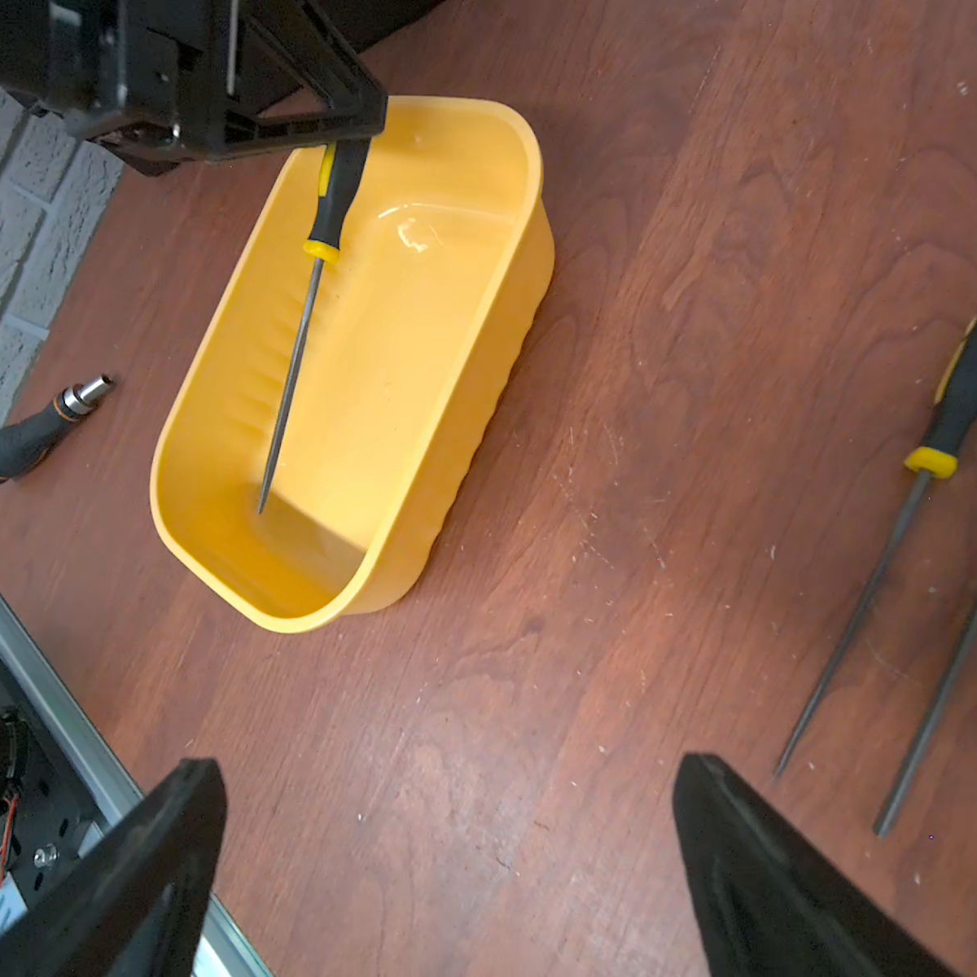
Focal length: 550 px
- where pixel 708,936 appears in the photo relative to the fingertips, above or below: below
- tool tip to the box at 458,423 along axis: 166 mm
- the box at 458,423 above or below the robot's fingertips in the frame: above
